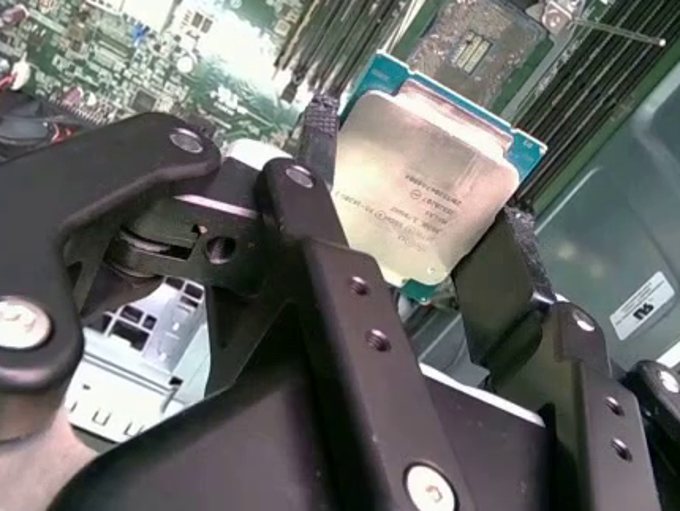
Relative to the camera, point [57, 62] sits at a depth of 33 centimetres.
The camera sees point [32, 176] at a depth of 8 centimetres.
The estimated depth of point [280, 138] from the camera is 34 centimetres.
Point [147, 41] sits 32 centimetres from the camera.
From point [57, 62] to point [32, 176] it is 28 centimetres.
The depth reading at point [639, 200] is 29 centimetres.
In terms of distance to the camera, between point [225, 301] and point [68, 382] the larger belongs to point [225, 301].
